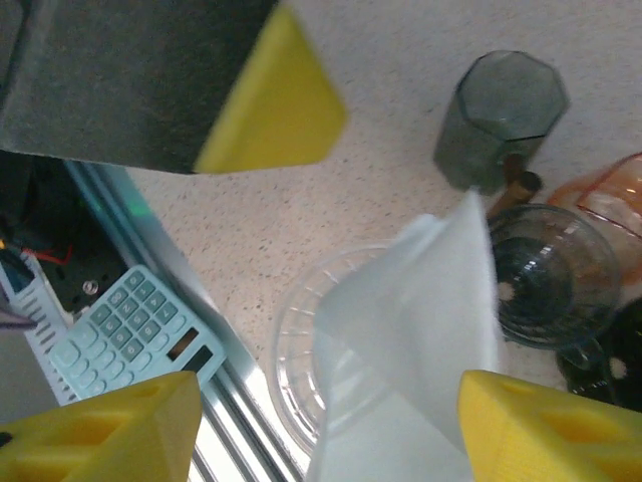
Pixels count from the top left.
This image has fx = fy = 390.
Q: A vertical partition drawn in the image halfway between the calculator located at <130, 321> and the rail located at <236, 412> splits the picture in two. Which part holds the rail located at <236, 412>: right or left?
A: right
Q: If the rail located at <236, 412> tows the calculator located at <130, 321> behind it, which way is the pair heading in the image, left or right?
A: right
